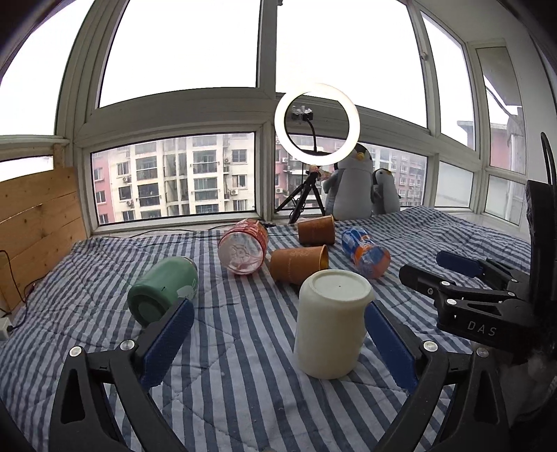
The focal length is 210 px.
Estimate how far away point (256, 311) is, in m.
0.28
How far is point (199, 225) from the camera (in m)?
0.66
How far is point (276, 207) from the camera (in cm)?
75.8
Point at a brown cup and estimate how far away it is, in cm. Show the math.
Location: (318, 231)
Edges: (298, 233), (334, 229)
Span in the image = sqrt((334 - 298)^2 + (233 - 229)^2) = 36 px
Actual span ≈ 8.3 cm
Distance = focal length * actual span / span in the image = 210 * 8.3 / 36 = 48.4 cm
